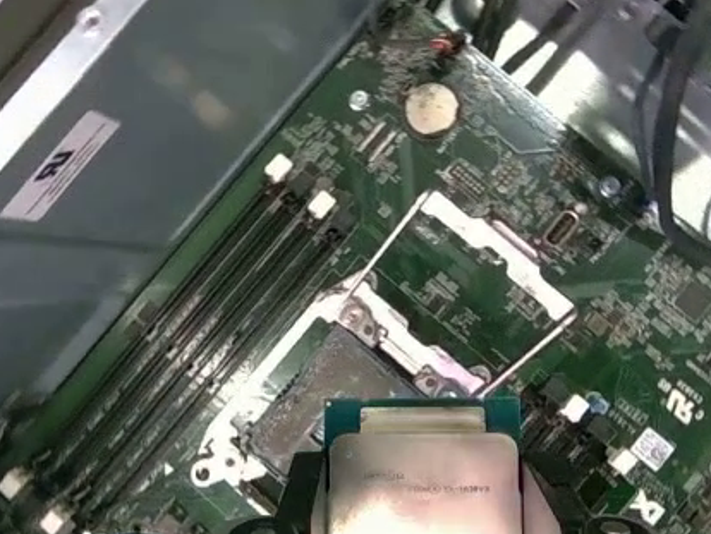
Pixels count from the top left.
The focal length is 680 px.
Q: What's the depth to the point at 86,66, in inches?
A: Roughly 4.5 inches
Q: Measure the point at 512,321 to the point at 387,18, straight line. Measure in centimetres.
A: Roughly 12.4 centimetres
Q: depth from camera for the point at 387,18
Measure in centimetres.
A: Roughly 25.3 centimetres
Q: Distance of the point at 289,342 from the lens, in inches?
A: Roughly 10.2 inches
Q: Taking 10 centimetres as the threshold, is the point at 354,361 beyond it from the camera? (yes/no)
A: Yes
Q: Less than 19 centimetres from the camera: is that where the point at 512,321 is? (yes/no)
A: No
